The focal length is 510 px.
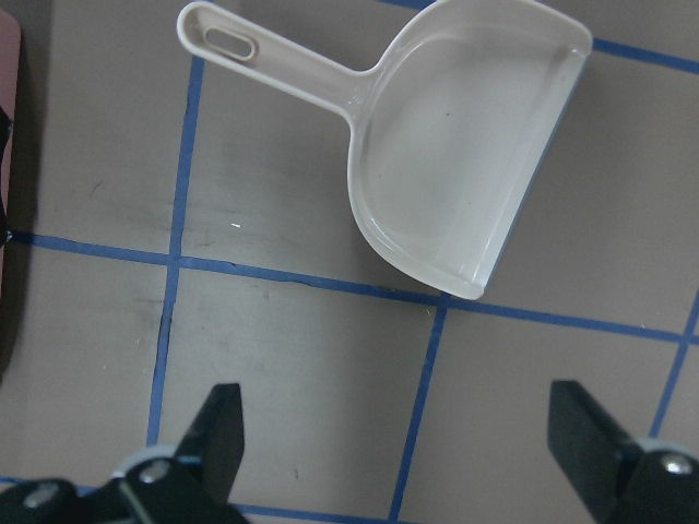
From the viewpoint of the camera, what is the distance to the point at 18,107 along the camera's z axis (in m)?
0.400

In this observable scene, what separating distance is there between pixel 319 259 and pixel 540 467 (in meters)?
0.301

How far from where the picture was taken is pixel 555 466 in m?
0.502

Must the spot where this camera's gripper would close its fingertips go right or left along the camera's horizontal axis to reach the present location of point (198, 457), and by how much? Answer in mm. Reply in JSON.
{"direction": "left", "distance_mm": 45}

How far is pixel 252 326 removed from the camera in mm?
451

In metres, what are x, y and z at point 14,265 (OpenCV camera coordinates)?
(-0.287, 0.004, 0.426)

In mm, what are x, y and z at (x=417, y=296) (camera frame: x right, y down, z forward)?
(54, 32, 457)

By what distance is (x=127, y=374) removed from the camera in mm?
453

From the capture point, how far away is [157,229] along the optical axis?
0.428 metres

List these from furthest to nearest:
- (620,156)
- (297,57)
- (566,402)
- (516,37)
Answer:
(620,156) → (516,37) → (297,57) → (566,402)

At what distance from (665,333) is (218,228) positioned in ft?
1.381

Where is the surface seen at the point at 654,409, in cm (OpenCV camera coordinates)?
(29.0, 14.5, 49.6)

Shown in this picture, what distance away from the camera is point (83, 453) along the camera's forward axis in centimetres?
46.6

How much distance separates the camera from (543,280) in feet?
1.510

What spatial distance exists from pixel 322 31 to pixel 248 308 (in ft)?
0.780

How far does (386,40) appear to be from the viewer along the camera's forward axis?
40.9 centimetres

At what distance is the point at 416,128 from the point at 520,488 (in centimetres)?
36.3

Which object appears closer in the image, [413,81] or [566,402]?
[566,402]

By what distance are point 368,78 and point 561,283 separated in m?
0.249

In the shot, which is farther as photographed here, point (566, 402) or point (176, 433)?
point (176, 433)

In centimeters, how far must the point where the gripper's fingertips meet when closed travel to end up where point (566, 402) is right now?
5.1

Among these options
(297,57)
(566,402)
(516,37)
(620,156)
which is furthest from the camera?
(620,156)

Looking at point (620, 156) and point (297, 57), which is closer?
point (297, 57)

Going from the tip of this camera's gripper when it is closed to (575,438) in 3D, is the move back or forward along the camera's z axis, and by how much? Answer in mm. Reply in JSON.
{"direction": "back", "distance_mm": 33}

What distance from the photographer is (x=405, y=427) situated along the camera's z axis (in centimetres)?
48.2

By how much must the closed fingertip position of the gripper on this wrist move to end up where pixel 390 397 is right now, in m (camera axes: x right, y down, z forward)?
(0.019, 0.089, 0.316)

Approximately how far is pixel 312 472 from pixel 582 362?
0.903ft
